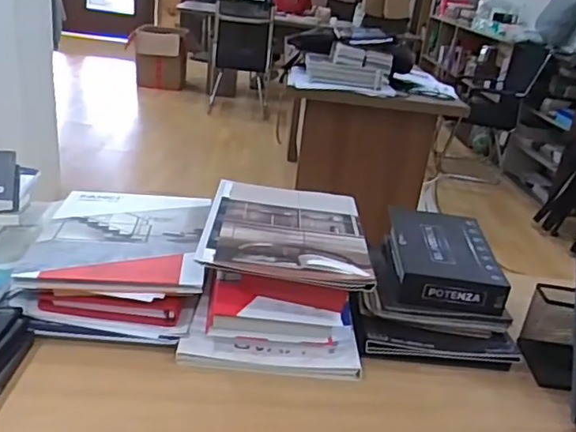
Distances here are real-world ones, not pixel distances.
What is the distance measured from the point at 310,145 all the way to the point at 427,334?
179.8 centimetres

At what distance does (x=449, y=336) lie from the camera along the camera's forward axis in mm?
776

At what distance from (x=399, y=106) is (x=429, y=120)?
0.155 m

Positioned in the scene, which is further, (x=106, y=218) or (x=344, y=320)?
(x=106, y=218)

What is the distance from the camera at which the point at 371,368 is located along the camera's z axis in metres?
0.738

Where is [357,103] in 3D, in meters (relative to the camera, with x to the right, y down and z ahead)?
(0.279, -0.451, 2.358)

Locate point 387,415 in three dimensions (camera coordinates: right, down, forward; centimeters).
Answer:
(11.7, 23.4, 67.4)

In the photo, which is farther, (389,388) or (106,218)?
(106,218)

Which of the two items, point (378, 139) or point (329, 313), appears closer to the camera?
point (329, 313)

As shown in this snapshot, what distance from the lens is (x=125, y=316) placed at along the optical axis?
2.392 feet

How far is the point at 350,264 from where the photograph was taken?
0.735 metres

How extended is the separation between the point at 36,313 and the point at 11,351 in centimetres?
7.4

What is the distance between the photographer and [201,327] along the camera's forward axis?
0.738 metres

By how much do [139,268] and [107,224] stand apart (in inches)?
5.76

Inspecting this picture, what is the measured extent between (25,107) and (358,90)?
4.081 feet

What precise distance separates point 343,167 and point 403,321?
5.700 feet

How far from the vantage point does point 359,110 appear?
2.369 m

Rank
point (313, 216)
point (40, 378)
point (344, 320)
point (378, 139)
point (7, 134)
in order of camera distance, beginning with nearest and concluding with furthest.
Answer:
point (40, 378), point (344, 320), point (313, 216), point (7, 134), point (378, 139)

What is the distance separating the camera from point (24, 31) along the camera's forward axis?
207.1 centimetres

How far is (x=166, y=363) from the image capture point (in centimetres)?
69.1

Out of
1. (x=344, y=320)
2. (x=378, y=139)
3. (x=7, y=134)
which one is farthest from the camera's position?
(x=378, y=139)

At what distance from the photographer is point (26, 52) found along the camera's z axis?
208.5cm

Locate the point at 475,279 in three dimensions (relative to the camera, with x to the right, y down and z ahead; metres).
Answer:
(0.250, 0.085, 0.775)
